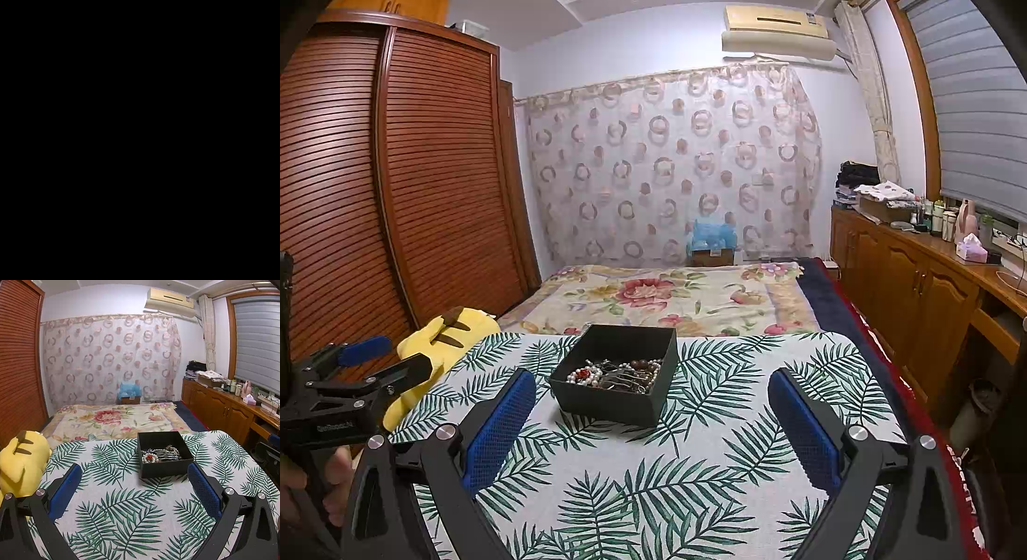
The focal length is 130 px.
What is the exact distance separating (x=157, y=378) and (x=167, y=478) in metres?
2.076

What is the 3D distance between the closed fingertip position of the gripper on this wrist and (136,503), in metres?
0.177

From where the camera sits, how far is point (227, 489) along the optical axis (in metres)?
0.062

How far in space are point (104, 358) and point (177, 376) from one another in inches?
51.72

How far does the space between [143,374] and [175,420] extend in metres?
1.217

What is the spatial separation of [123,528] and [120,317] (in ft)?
7.717

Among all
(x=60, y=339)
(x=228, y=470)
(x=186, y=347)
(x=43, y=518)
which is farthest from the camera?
(x=186, y=347)

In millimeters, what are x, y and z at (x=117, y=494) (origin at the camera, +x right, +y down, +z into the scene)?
(-49, 166, 260)

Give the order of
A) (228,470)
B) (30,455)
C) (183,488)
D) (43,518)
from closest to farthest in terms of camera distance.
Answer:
(43,518) → (183,488) → (228,470) → (30,455)

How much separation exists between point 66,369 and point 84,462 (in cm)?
200.8

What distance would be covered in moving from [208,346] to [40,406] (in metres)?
2.514

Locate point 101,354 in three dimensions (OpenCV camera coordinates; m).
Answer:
(-0.595, -1.039, 1.842)

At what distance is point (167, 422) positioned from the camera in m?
1.181

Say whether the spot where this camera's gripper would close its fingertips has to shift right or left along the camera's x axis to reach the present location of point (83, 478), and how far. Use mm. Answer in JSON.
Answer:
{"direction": "left", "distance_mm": 137}

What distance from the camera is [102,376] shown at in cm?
200.2

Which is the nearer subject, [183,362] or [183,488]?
[183,488]

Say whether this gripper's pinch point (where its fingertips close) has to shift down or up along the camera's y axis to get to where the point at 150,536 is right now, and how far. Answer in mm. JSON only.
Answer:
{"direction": "down", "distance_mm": 173}

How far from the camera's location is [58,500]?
0.062m

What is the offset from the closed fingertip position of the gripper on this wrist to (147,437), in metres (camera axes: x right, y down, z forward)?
(0.027, 0.012, 0.264)

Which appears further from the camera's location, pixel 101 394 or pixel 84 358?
pixel 101 394

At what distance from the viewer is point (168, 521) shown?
202mm

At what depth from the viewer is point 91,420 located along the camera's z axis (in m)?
1.176

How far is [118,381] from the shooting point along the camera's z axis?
2.106 meters

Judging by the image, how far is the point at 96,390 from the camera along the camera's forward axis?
2.070 m

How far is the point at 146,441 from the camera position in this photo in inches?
15.57

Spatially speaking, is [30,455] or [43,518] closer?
[43,518]

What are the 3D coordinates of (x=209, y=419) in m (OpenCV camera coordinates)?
(0.980, -0.014, 1.671)
